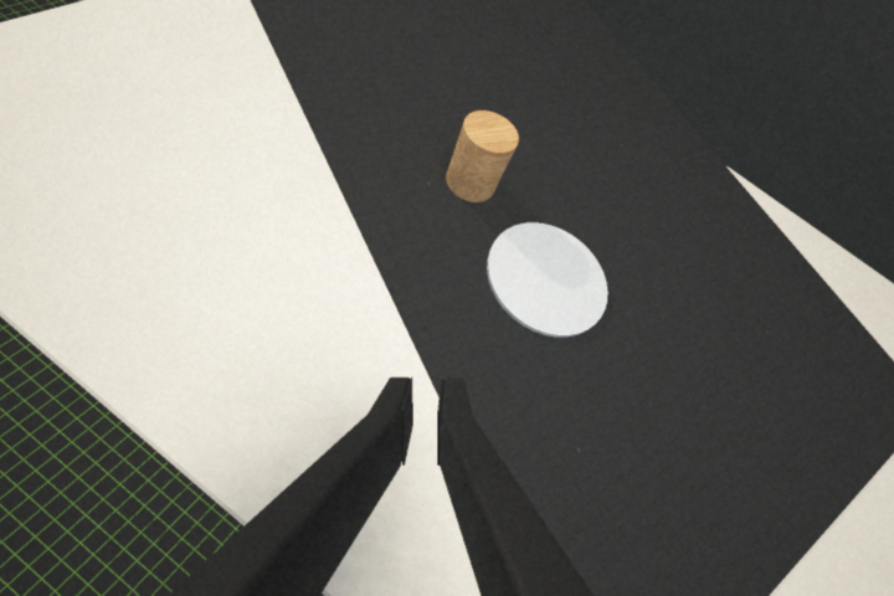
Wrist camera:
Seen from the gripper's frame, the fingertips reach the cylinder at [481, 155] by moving 3 centimetres to the right, 9 centimetres up and 21 centimetres forward.
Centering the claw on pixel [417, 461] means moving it 2 centimetres to the left and 9 centimetres down.
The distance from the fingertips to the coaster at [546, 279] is 23 centimetres.
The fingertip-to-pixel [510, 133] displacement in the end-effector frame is 5 centimetres to the right, 11 centimetres up and 23 centimetres forward.
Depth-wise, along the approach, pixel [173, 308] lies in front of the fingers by 13 centimetres.
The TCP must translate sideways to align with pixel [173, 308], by 16 centimetres to the left.
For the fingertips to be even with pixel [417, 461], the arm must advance 10 centimetres.
